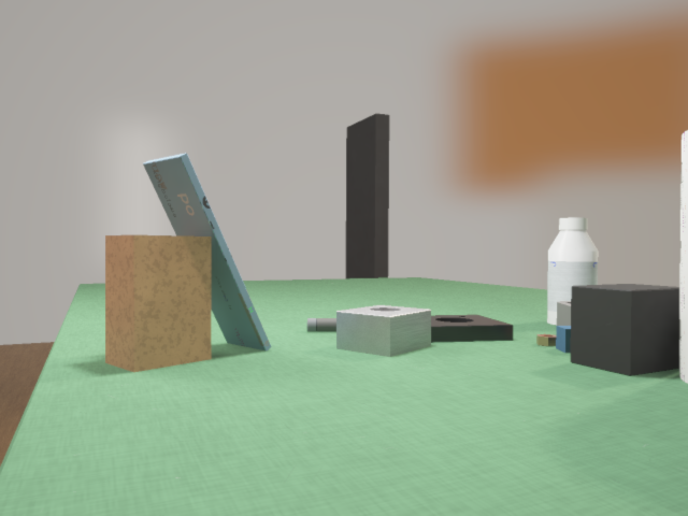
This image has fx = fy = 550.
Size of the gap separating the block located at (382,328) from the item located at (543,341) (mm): 97
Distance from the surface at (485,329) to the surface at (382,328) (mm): 125
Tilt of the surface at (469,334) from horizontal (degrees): 90
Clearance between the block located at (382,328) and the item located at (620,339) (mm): 117
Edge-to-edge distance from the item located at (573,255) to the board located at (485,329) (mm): 101
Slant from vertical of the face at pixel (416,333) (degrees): 0
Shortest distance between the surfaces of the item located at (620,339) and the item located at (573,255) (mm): 167
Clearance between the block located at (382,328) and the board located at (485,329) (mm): 14
